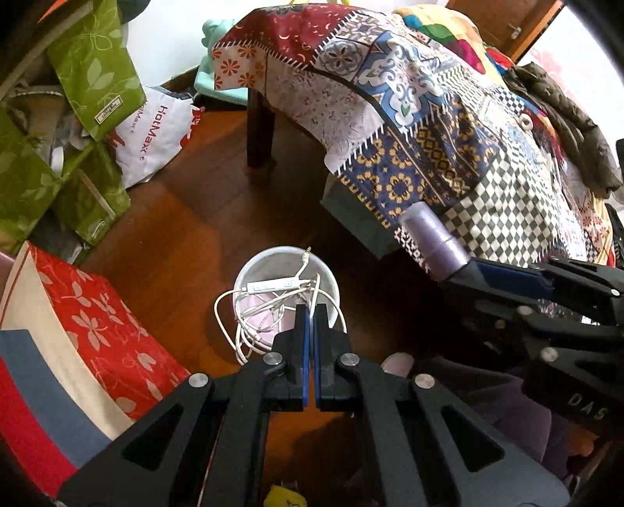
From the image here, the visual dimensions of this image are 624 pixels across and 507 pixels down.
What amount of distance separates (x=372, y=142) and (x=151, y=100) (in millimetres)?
599

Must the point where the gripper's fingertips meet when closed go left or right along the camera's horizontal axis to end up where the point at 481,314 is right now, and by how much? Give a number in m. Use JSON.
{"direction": "right", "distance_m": 0.076}

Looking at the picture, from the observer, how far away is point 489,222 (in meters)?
0.28

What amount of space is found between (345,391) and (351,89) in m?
0.34

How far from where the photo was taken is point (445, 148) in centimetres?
27.0

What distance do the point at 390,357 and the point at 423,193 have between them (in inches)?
18.10

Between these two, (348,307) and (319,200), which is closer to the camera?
(348,307)

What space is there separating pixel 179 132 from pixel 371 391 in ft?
2.61

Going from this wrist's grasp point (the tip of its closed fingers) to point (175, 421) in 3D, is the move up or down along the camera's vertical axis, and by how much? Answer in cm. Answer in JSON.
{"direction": "down", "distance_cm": 1.7}

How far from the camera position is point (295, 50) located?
0.26m

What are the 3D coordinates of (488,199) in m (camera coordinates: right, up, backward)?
(0.248, 0.074, -0.265)

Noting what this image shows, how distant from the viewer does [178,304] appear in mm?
522

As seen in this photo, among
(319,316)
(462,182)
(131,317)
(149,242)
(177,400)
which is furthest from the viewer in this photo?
(149,242)

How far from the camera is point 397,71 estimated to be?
8.74 inches

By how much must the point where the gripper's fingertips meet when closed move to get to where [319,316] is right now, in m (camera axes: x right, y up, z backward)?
(0.004, 0.004, 0.022)

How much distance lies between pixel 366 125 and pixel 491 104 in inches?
14.45

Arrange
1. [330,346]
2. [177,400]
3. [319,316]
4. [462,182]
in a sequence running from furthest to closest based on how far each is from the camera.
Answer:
[462,182] > [319,316] > [330,346] > [177,400]

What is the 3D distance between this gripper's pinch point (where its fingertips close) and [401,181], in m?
0.25

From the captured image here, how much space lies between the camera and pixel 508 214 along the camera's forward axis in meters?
0.27

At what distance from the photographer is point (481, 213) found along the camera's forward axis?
274 millimetres

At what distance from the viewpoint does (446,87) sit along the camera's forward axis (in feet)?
0.85

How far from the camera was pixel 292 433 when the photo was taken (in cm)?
48.4

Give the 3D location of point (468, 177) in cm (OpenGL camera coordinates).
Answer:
(21.8, 10.3, -27.0)

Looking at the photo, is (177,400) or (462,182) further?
(462,182)

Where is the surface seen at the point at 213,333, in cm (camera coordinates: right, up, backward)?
(-23.9, -19.9, -52.2)

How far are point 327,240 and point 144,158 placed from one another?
1.956ft
